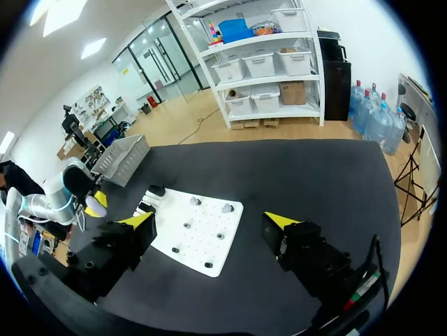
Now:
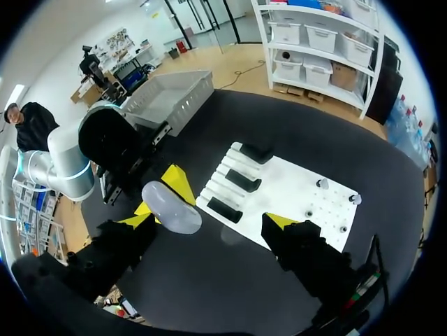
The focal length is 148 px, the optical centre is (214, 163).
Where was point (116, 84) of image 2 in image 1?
[97, 143]
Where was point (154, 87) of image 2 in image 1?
[115, 149]
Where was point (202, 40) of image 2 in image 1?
[171, 91]
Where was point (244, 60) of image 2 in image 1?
[205, 106]
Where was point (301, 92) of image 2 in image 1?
[257, 123]
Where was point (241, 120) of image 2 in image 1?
[159, 168]
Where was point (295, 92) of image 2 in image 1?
[251, 124]
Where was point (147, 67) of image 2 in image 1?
[123, 124]
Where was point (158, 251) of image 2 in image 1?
hidden
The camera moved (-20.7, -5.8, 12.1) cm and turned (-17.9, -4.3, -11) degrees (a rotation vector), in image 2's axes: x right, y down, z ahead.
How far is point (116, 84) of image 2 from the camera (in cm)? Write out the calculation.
Match in image 1: (97, 143)
Lens distortion: too large to triangulate
Estimated depth ~ 233.5 cm
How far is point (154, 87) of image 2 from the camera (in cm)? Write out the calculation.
Match in image 1: (115, 149)
Lens distortion: too large to triangulate
Estimated depth ~ 56.5 cm
